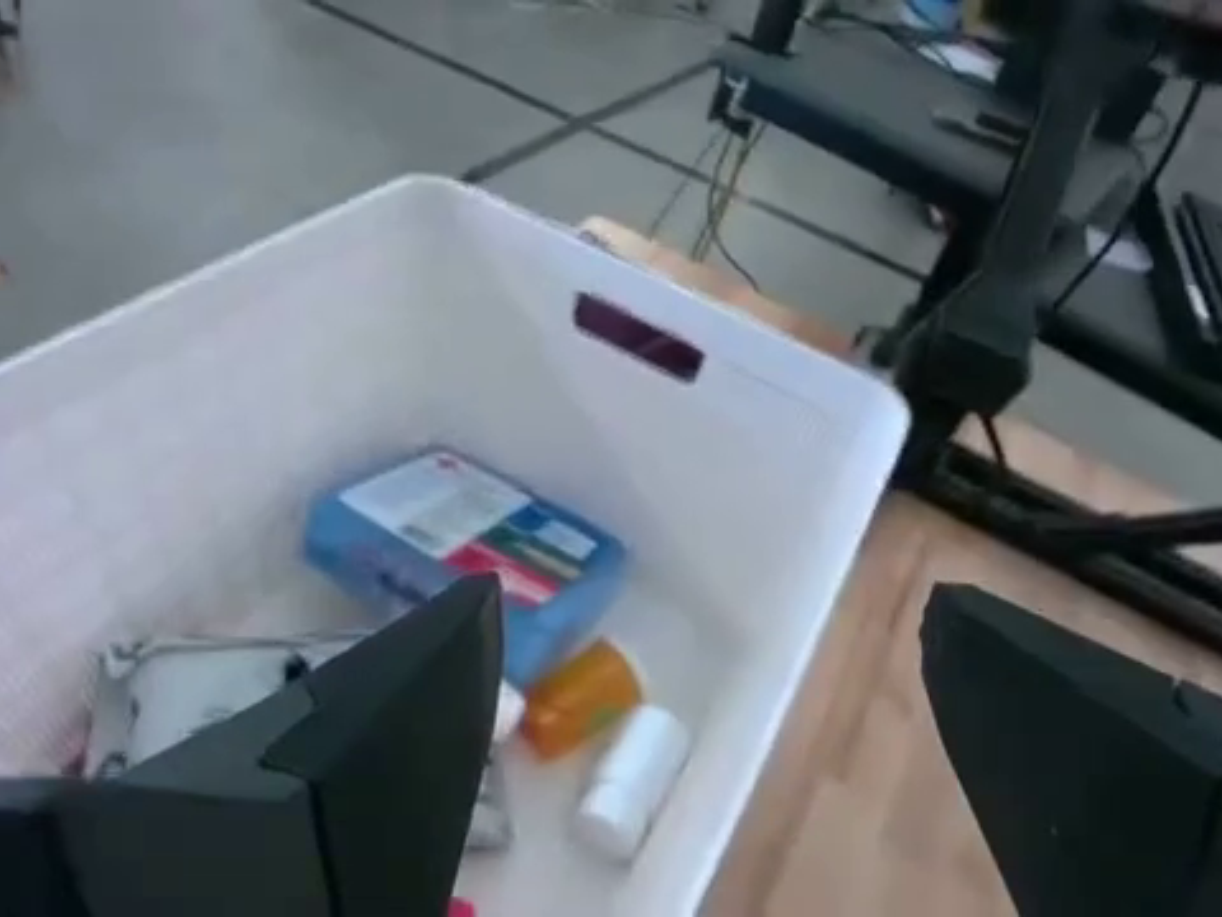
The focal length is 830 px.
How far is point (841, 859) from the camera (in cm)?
45.3
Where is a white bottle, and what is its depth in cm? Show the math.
Position in the image: (632, 778)
Edges: (596, 848), (668, 710)
Size in pixels = √((668 - 596)² + (848 - 710)²) = 156 px
Actual size ≈ 7.7 cm
Distance = focal length · actual size / size in pixels = 830 · 7.7 / 156 = 41.0 cm
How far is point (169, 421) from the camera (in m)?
0.36
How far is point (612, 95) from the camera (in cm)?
322.5
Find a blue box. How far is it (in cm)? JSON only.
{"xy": [467, 536], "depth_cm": 46.1}
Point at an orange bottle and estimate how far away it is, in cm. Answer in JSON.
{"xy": [581, 694], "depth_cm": 44.5}
